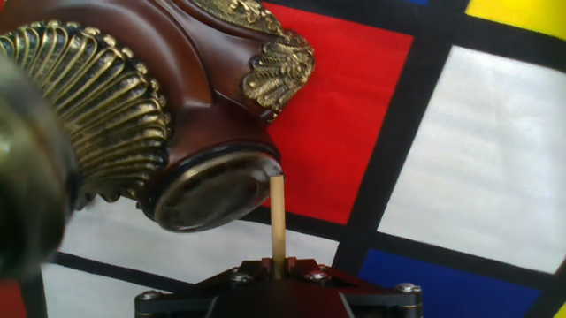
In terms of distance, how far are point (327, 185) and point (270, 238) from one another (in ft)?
0.260

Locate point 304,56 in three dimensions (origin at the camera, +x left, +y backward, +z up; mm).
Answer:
(-12, -249, 61)

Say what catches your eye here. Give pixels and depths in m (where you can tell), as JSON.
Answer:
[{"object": "thin wooden stick", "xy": [276, 220]}, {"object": "dial", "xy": [210, 187], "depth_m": 0.230}]

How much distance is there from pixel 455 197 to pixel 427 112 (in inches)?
3.13

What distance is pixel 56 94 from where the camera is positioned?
0.579 feet

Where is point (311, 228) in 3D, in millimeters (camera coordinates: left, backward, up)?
(-23, -356, -65)

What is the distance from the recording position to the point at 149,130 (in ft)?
0.668

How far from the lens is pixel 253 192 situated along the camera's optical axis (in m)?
0.257

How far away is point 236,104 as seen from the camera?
24.4 cm

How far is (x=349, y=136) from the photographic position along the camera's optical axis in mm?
307

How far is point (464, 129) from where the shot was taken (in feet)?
0.958

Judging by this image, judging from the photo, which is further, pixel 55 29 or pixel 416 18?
pixel 416 18

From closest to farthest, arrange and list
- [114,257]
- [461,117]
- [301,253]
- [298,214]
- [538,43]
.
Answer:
[538,43] < [461,117] < [298,214] < [301,253] < [114,257]

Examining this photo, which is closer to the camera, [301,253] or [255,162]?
[255,162]

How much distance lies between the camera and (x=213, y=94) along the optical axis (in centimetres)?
23.7

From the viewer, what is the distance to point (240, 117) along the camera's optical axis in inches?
9.38

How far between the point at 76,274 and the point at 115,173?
28.5cm

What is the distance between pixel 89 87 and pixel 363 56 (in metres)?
0.174
